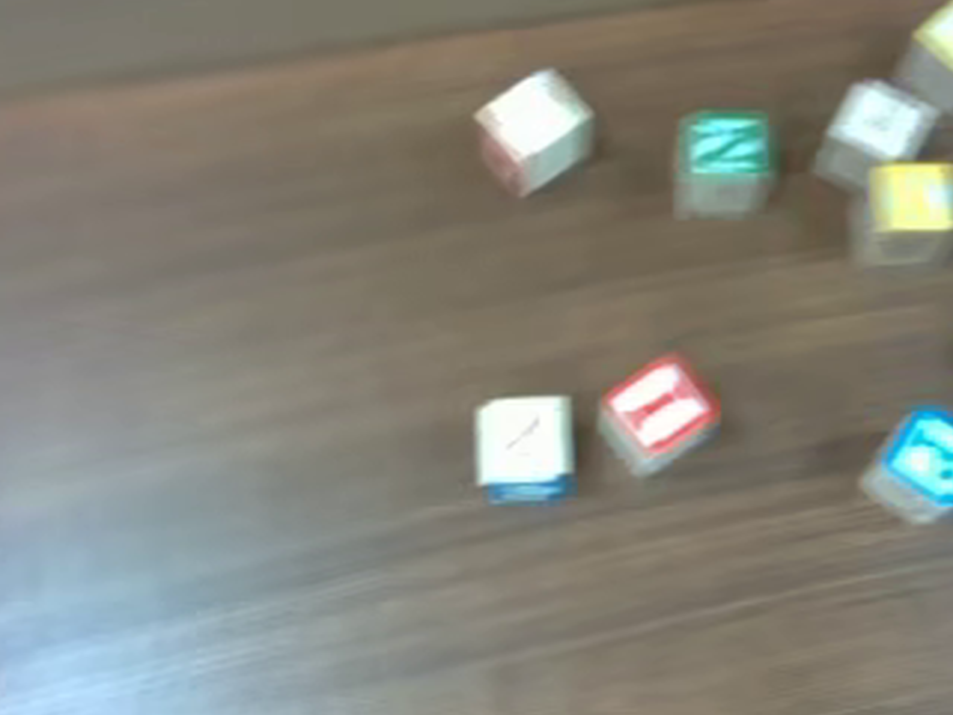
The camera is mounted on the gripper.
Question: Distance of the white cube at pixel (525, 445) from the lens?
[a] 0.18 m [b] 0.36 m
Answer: b

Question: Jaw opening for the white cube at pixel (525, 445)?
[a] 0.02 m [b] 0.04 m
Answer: b

